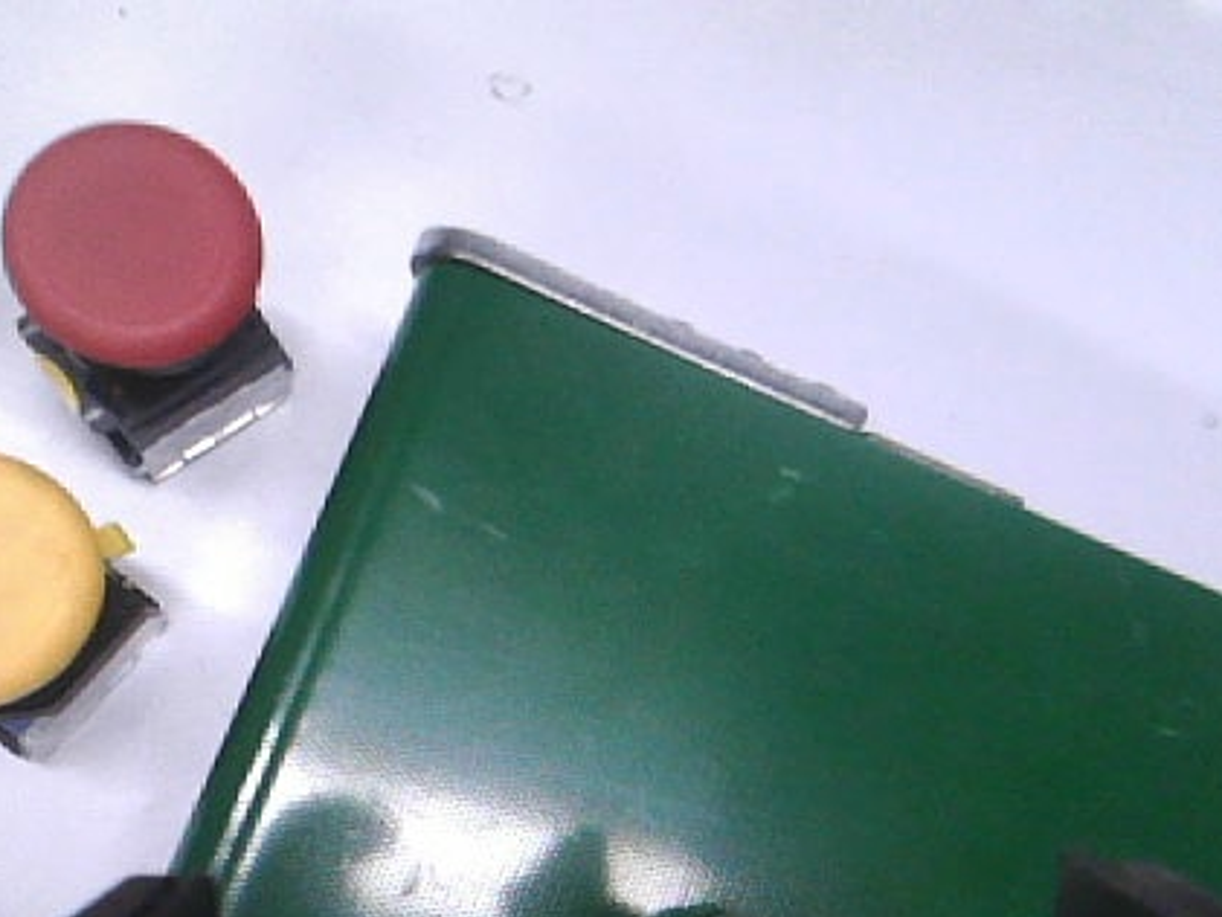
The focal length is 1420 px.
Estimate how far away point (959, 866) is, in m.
0.24
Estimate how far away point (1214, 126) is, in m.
0.35
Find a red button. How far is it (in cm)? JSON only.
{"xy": [132, 248], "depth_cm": 21.9}
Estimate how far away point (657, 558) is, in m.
0.24
